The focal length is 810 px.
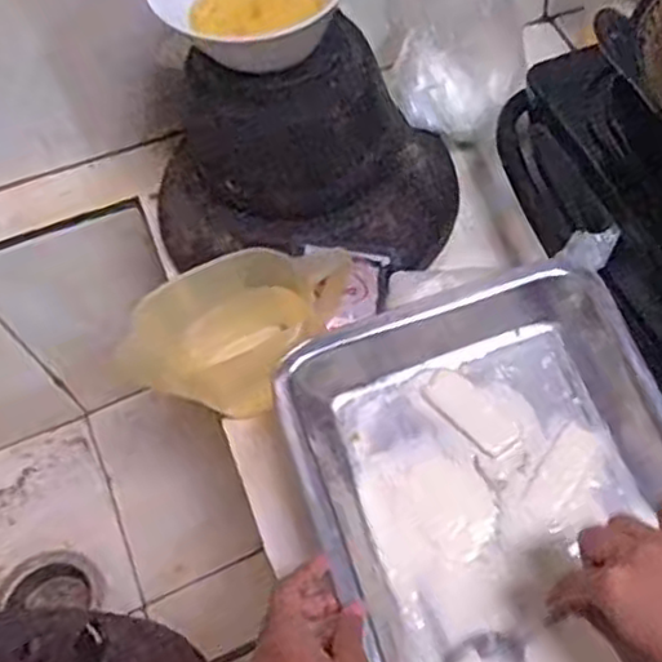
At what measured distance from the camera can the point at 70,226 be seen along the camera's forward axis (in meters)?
0.78

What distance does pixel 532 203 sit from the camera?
0.62 m

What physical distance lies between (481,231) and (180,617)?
46.2cm

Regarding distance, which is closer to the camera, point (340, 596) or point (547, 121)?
point (340, 596)

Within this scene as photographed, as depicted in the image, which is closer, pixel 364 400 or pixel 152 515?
pixel 364 400

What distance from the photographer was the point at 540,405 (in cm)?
56.0

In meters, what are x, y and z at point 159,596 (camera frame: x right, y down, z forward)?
(-0.163, 0.266, 0.850)

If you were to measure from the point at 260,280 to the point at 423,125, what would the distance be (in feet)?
0.65

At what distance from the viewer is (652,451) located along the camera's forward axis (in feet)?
1.70

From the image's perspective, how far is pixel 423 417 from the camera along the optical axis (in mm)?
569

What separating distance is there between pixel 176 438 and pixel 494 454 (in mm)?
474

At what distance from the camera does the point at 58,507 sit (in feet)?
3.05

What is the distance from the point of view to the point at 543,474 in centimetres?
54.1

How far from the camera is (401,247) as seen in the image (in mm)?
642

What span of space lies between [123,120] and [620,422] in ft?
1.60

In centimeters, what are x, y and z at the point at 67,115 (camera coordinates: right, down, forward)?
(-20.8, -17.7, 73.6)

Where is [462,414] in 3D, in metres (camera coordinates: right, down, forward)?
(0.095, 0.060, 0.566)

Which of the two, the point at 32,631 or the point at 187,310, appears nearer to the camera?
the point at 32,631

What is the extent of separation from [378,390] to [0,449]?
545 millimetres

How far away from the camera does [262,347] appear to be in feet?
1.98

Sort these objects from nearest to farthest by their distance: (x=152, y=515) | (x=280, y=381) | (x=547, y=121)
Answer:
(x=280, y=381), (x=547, y=121), (x=152, y=515)

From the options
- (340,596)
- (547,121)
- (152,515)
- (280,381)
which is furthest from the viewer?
(152,515)

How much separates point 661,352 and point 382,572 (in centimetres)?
25.2
